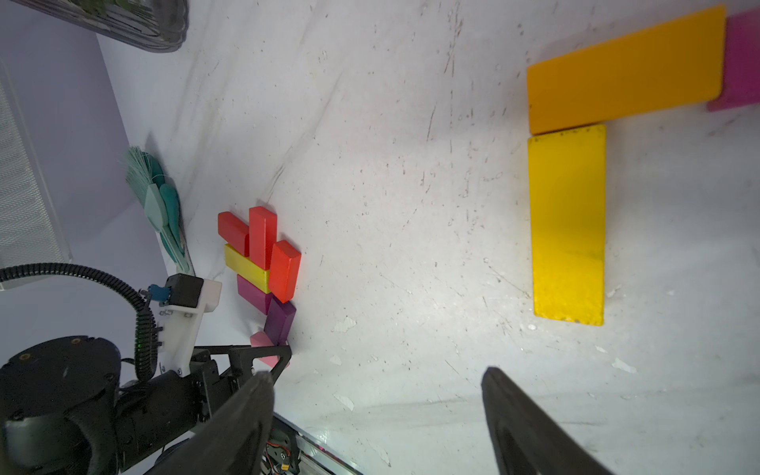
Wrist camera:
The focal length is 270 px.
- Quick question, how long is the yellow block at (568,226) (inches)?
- 3.5 inches
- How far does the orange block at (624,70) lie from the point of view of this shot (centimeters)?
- 10.7 centimeters
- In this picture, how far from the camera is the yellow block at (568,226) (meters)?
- 0.130 meters
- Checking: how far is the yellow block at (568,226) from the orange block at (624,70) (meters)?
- 0.063 meters
